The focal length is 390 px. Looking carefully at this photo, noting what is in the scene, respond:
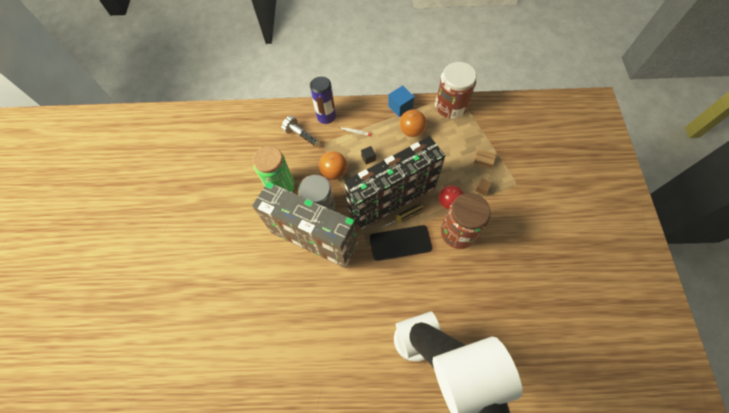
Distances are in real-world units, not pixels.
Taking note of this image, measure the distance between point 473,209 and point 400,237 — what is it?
0.639 feet

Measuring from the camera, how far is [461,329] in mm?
845

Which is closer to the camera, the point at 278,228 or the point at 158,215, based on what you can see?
the point at 278,228

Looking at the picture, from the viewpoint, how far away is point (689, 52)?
1.921 metres

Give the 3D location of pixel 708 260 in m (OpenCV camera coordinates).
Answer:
(1.490, 0.233, 1.689)

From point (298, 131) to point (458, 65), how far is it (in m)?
0.440

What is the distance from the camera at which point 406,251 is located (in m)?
0.909

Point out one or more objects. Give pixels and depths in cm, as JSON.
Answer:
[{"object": "screwdriver", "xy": [407, 214], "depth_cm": 93.4}, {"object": "box", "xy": [307, 224], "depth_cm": 77.6}, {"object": "cube", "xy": [401, 101], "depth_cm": 103.4}, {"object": "block", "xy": [368, 155], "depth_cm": 99.1}]

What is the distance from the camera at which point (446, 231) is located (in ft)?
2.876

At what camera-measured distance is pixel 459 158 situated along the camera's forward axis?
3.333 feet

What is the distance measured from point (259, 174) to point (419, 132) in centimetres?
41.6

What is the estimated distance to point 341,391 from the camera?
2.631 ft

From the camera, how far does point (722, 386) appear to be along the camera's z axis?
1.490 meters

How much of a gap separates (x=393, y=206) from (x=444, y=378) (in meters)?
0.559

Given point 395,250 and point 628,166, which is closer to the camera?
point 395,250

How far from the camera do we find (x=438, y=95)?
102.6 cm

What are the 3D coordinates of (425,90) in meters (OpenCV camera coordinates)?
(0.326, -0.623, 2.101)

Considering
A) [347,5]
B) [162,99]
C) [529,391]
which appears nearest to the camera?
[529,391]
